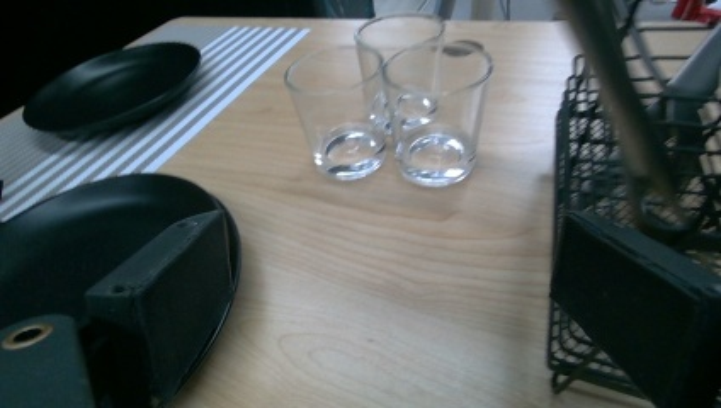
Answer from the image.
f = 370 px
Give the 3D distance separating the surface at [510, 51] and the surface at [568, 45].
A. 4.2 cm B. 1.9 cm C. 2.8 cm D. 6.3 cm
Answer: D.
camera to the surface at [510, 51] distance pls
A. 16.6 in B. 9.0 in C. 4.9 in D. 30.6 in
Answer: A.
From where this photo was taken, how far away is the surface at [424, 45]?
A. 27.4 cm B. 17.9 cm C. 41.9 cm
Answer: A.
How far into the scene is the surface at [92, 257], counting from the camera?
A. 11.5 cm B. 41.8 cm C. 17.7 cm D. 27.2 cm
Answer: D.
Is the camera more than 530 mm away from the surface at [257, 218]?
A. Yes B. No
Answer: B.
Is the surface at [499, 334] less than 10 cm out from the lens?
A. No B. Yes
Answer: A.
